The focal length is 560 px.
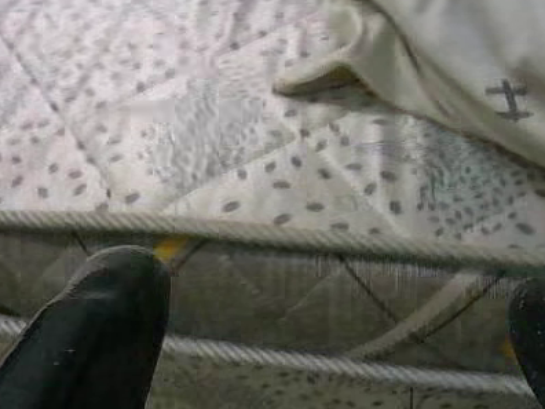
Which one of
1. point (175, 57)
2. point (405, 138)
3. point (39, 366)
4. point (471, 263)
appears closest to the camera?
point (39, 366)

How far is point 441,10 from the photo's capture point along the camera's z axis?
25.0 centimetres

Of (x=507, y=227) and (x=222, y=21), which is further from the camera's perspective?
(x=222, y=21)

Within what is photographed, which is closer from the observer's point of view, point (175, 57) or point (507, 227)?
point (507, 227)

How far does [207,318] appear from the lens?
0.953 feet

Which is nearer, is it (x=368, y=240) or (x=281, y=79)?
(x=368, y=240)

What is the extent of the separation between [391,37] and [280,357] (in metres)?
0.175

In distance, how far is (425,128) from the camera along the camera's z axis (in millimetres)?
301

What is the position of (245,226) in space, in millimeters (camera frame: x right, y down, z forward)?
(-13, 11, 274)

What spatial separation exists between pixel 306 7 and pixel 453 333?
25.2 centimetres

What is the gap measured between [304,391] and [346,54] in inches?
7.53

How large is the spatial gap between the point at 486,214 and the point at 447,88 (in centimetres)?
6.6

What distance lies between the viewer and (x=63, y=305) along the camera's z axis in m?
0.075

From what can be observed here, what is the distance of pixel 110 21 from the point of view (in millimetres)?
423

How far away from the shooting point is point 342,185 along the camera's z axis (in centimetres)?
28.3

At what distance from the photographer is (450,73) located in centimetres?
25.9

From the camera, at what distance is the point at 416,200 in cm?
27.0

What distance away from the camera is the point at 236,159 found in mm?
305

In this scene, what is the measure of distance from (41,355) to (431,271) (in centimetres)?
20.9

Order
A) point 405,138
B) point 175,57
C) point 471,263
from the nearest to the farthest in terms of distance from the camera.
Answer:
point 471,263 < point 405,138 < point 175,57

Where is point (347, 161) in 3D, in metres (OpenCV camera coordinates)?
(0.039, -0.022, 0.293)

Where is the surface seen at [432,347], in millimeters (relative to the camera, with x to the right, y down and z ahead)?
(78, 70, 263)

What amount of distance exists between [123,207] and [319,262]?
10.7 cm
